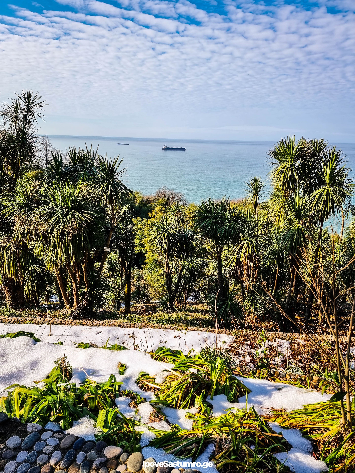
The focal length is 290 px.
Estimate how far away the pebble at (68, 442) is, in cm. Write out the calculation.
Edges: (60, 448), (74, 435)
Physical size ≈ 14.0 cm
Size in the image = √((74 - 60)² + (448 - 435)²) = 19 px
Distance from the camera = focal length × physical size / size in the image = 290 × 14.0 / 19 = 213.7 cm
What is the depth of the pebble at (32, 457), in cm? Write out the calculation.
Edges: (36, 451), (27, 462)
Physical size ≈ 9.4 cm
Size in the image = √((36 - 27)² + (462 - 451)²) = 14 px
Distance from the camera = focal length × physical size / size in the image = 290 × 9.4 / 14 = 194.7 cm
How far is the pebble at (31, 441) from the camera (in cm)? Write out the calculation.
Edges: (38, 432), (21, 449)
Physical size ≈ 17.2 cm
Size in the image = √((38 - 21)² + (449 - 432)²) = 24 px
Distance from the camera = focal length × physical size / size in the image = 290 × 17.2 / 24 = 207.8 cm
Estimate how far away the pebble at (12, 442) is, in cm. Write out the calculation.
Edges: (5, 442), (21, 442)
Physical size ≈ 11.5 cm
Size in the image = 21 - 5 = 16 px
Distance from the camera = focal length × physical size / size in the image = 290 × 11.5 / 16 = 208.4 cm
